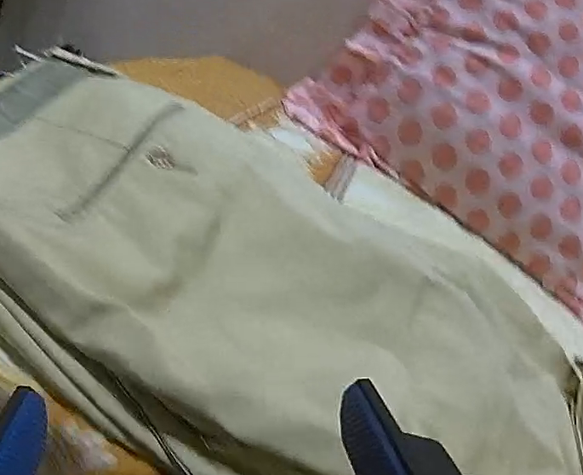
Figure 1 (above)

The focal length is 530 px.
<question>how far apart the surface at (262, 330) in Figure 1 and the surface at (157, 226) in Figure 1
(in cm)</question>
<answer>6.0 cm.</answer>
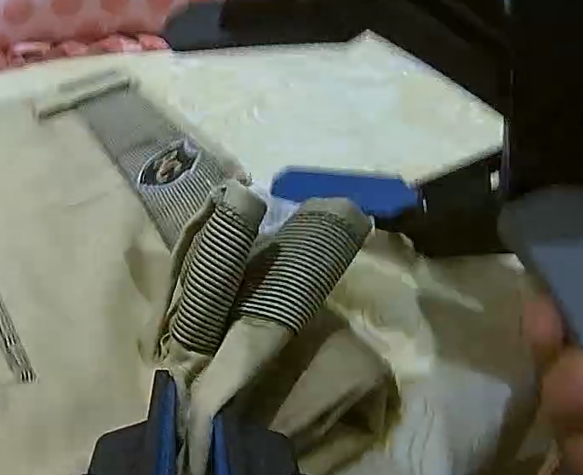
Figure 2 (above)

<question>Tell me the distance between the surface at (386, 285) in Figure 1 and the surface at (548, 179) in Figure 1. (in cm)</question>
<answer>36.2 cm.</answer>
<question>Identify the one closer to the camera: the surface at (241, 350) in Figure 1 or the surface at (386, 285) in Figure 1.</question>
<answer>The surface at (241, 350) in Figure 1.</answer>
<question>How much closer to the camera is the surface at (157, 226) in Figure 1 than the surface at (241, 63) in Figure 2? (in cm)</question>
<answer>23.0 cm.</answer>
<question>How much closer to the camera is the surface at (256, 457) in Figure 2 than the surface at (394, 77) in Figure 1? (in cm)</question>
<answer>46.0 cm.</answer>
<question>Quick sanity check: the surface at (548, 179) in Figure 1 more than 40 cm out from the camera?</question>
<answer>Yes.</answer>
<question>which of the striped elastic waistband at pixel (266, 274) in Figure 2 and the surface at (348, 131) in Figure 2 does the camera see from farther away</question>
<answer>The surface at (348, 131) in Figure 2.</answer>
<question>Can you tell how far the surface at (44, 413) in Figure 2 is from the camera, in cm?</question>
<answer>11.8 cm.</answer>
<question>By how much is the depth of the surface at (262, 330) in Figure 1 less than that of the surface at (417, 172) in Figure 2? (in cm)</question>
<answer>10.1 cm.</answer>
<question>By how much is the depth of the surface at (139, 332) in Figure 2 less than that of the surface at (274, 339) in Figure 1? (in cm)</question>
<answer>5.1 cm.</answer>
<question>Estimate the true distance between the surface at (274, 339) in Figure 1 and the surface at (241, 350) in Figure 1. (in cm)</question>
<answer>2.1 cm.</answer>
